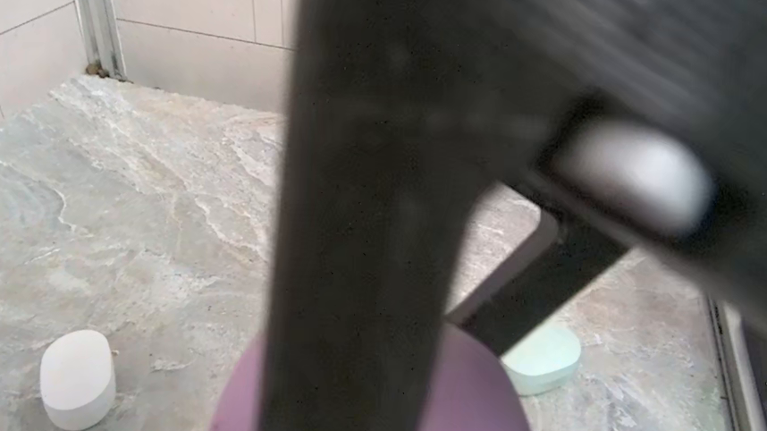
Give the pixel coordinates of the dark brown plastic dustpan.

Not in frame.

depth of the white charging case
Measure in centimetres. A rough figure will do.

About 37 centimeters.

